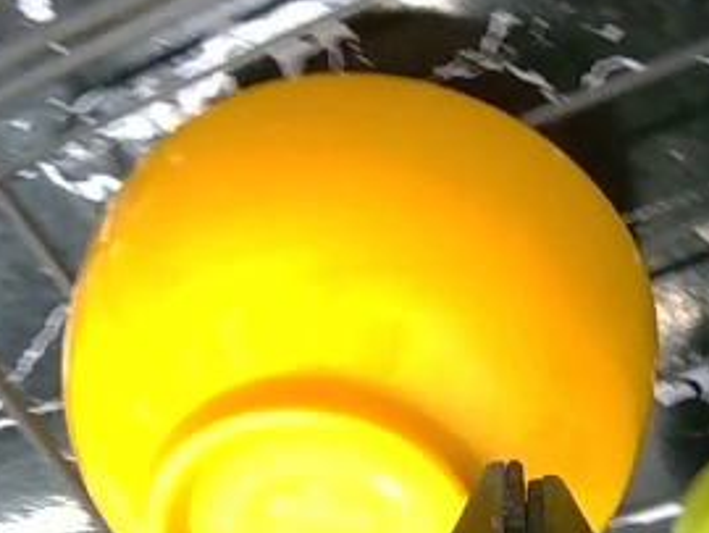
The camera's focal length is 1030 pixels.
Quick one: depth of pixel column 137, row 458 (inches)?
6.4 inches.
Report the point-to-point distance between pixel column 358, row 405 and pixel column 384, row 395. Use inches.
0.2 inches.
What is the distance between the camera and pixel column 387, row 479 (inches)?
5.9 inches.
Between pixel column 681, row 479 and pixel column 563, row 345, what's the distance (inches)?
3.8 inches.
Report the depth value at pixel column 358, row 405. Use inches.
5.8 inches.
